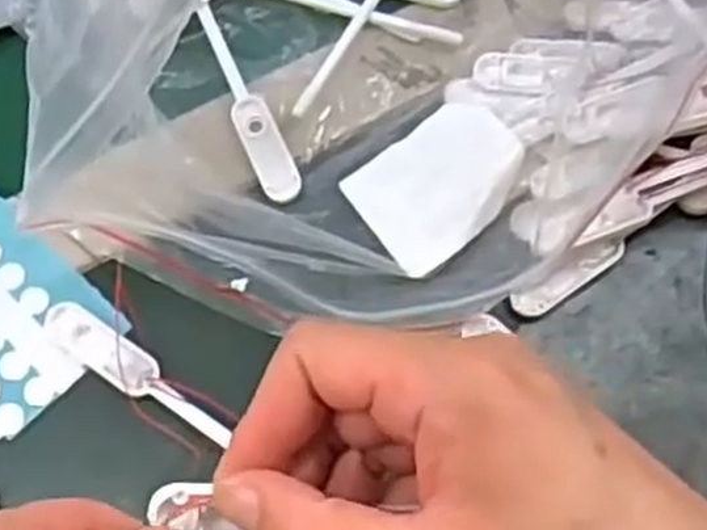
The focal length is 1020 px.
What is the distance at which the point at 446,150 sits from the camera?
1.204ft

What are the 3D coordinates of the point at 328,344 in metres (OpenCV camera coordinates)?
(-0.007, 0.019, 0.255)

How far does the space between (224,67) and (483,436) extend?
0.677 ft

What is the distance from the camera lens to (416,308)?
1.099ft

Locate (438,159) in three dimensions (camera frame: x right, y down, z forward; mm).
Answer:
(30, -38, 366)

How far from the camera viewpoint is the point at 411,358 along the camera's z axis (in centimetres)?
24.6

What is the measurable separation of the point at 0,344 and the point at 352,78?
0.17 meters

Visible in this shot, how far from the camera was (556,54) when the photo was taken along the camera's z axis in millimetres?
387

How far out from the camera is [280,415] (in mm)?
259

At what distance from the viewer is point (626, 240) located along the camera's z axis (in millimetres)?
370

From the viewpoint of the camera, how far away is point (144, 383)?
0.34 metres

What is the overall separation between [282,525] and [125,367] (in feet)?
0.38

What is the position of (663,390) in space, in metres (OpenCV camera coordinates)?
(0.102, 0.041, 0.355)

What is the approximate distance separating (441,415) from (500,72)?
18.1 cm

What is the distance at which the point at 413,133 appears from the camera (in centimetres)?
37.4

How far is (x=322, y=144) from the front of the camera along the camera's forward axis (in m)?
0.38

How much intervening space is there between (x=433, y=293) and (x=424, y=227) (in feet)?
0.09
